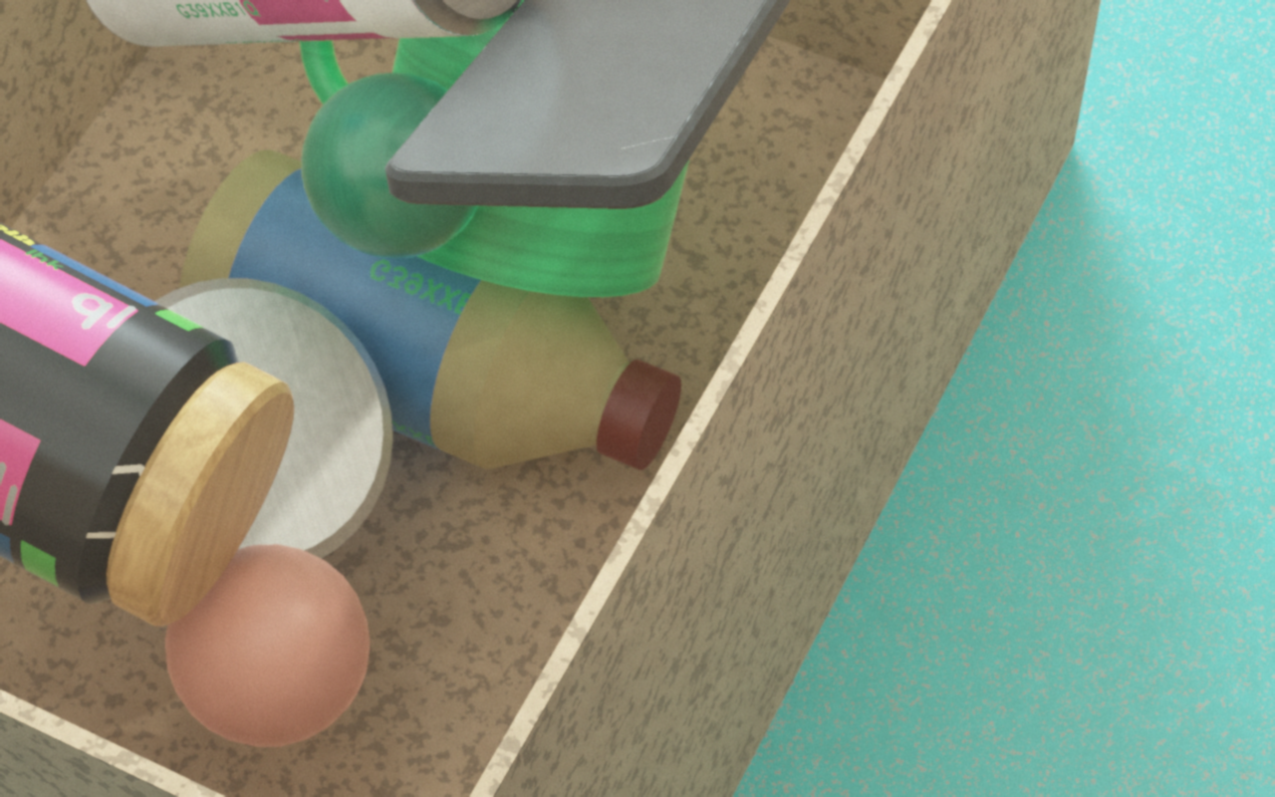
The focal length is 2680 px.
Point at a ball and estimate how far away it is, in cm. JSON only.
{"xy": [270, 648], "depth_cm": 68.6}
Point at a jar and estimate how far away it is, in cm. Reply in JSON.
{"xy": [125, 437], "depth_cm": 63.7}
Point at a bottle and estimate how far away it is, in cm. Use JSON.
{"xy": [443, 334], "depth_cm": 76.9}
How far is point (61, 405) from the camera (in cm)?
63.9
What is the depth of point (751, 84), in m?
0.895
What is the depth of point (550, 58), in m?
0.660
